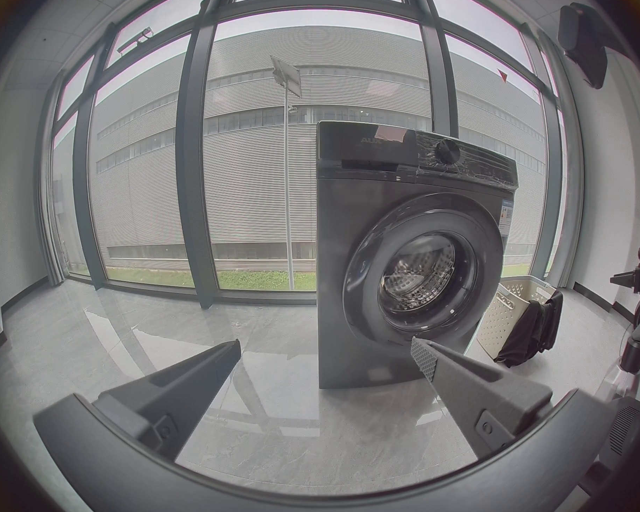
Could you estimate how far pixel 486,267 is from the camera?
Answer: 15.9 inches
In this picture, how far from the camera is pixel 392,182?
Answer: 13.8 inches
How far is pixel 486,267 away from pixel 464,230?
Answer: 6.1 inches
